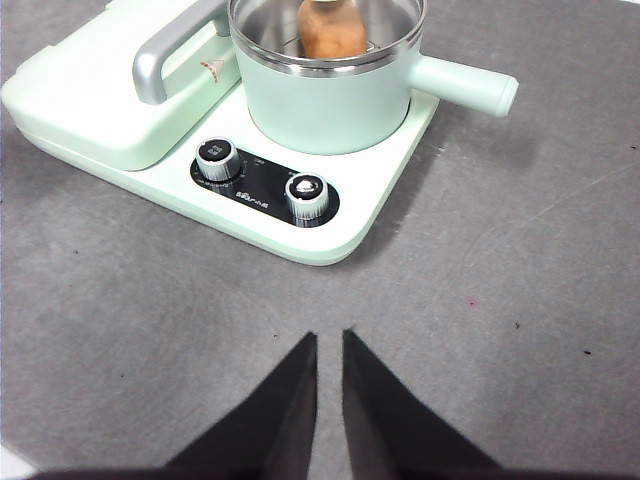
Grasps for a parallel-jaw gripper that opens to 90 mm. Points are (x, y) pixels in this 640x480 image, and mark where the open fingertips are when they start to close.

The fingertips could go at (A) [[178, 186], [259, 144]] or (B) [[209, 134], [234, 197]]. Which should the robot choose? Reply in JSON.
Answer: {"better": "B", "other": "blocked"}

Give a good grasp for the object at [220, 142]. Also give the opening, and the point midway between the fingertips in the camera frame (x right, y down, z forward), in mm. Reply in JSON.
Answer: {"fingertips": [[200, 137], [241, 194]], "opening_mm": 78, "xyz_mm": [-91, -62, 379]}

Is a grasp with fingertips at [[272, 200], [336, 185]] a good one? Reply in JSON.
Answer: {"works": true}

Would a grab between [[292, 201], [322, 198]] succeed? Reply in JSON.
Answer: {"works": false, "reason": "too_narrow"}

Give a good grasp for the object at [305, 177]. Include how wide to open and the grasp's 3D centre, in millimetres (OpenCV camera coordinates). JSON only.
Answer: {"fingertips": [[273, 202], [341, 197]], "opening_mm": 55, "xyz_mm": [-16, -31, 358]}

